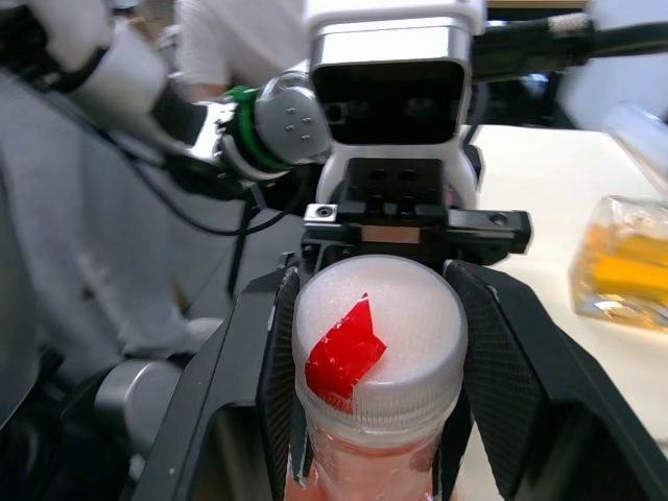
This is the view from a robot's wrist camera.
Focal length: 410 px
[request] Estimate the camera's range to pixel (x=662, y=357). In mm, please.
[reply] Maybe 302 millimetres.
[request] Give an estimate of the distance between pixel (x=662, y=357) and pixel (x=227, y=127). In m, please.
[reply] Somewhere around 0.361 metres.
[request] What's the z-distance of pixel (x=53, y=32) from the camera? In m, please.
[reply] 0.217 metres, roughly.
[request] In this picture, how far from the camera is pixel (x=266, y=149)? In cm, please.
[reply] Roughly 28.5 centimetres.
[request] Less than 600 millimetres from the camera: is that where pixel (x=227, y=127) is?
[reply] yes
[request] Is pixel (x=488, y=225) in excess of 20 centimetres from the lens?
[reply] no
